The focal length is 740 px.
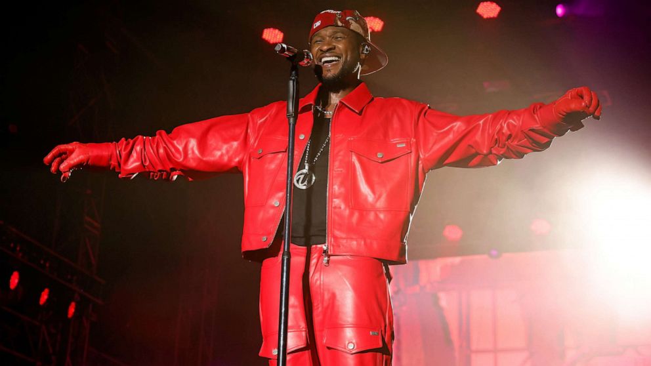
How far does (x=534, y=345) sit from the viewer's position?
798cm

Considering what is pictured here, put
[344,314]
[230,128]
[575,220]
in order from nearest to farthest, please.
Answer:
[344,314], [230,128], [575,220]

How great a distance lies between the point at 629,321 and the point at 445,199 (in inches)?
93.8

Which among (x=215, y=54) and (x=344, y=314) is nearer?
(x=344, y=314)

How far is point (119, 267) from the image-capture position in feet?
25.1

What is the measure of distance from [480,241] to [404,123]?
5614 mm

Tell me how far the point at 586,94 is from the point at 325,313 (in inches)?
53.9

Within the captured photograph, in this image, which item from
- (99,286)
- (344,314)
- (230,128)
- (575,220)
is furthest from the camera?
(575,220)

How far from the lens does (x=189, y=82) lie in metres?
8.30

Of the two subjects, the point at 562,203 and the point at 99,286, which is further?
the point at 562,203

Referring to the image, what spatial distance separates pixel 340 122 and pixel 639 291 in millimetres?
5710

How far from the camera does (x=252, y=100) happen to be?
8.45m

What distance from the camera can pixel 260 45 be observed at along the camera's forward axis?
313 inches

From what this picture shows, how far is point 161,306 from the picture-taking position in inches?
316

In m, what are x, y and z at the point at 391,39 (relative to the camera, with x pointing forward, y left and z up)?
(7.73, -0.69, 1.50)

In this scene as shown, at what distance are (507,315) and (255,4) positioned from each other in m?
4.31

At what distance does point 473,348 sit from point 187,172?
5.37m

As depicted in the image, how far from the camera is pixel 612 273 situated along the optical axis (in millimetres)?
8070

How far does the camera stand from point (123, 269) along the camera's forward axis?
25.3ft

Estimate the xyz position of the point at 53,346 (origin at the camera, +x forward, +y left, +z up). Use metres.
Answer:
(6.36, 2.33, -1.40)

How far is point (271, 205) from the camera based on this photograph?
329 cm

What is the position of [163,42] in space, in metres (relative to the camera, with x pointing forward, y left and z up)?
(7.95, 1.73, 1.50)

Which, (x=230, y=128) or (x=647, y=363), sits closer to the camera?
(x=230, y=128)
